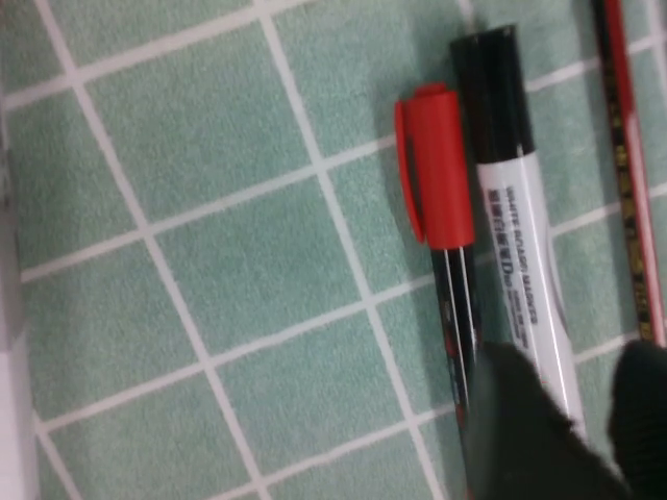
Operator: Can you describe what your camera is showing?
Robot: A red-capped pen, a whiteboard marker and a red and black pencil-like stick lie on a green surface with a white grid, with dark blurry gripper fingers at the lower right.
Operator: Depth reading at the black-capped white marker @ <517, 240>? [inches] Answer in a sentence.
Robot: Seen from the camera, the black-capped white marker @ <517, 240> lies at a depth of 6.3 inches.
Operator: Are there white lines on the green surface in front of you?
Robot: Yes, white lines form a grid across it.
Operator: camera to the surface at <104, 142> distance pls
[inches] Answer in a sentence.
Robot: The surface at <104, 142> appears at a camera distance of 6.1 inches.
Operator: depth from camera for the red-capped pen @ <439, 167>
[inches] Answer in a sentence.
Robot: The z-distance from the camera to the red-capped pen @ <439, 167> is 6.1 inches.
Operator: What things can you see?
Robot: A pen, a whiteboard marker, a thin pencil-like stick, a gridded green surface, a pale object at the left edge and dark gripper fingers.
